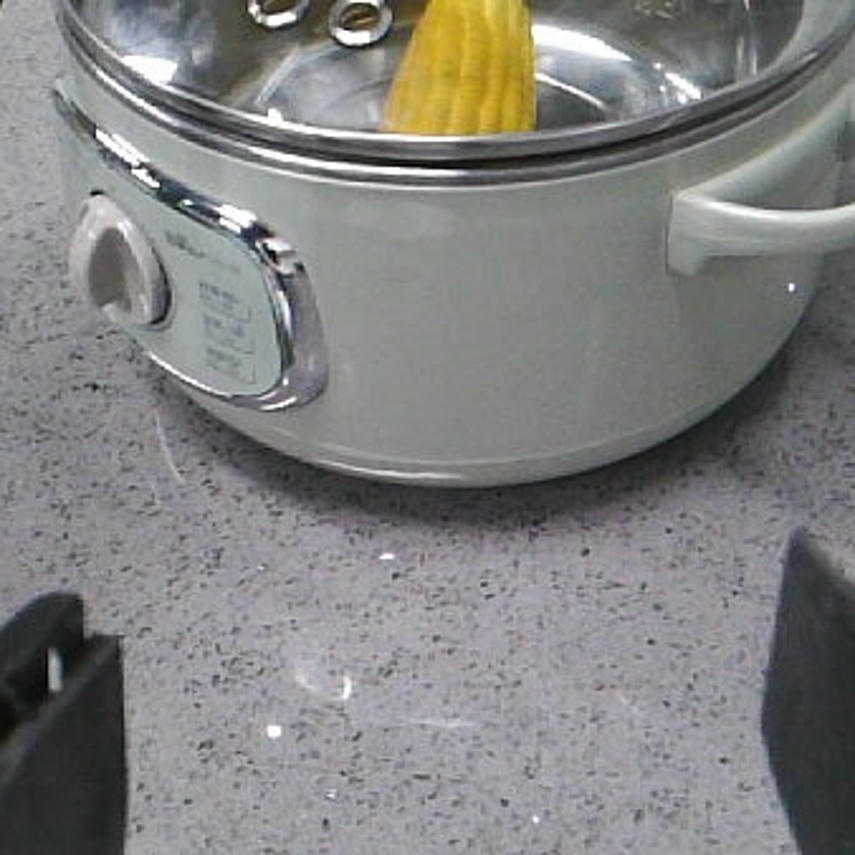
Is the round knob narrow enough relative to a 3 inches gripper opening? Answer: Yes.
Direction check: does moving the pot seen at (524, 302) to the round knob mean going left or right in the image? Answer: Left.
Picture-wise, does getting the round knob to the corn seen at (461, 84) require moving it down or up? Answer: Up.
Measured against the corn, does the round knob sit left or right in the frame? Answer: Left.
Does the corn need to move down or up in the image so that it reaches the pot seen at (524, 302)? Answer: Down.
